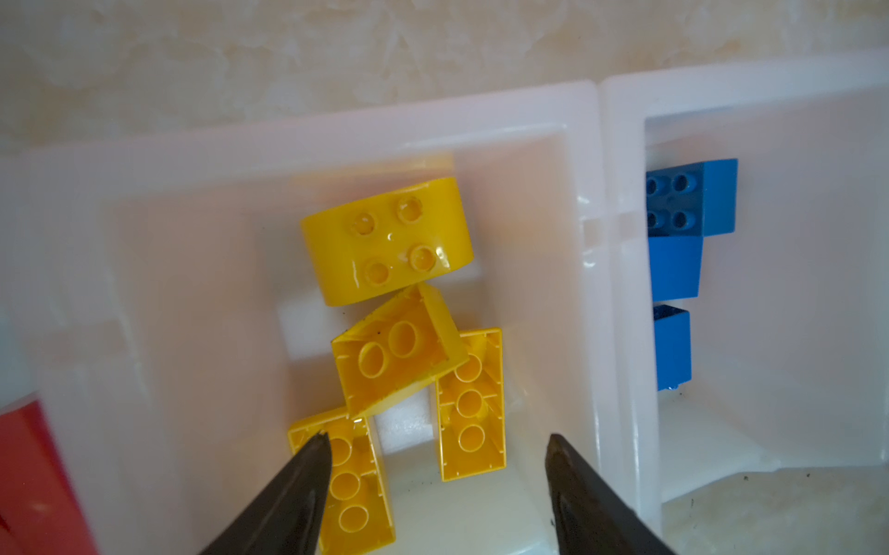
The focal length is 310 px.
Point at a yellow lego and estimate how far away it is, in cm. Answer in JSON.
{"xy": [393, 239], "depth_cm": 10.7}
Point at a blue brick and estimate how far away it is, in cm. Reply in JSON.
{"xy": [674, 253], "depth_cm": 16.1}
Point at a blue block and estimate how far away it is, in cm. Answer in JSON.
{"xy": [690, 193], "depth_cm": 14.6}
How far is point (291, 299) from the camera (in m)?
0.14
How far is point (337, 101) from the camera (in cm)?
13.7
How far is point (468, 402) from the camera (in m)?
0.14
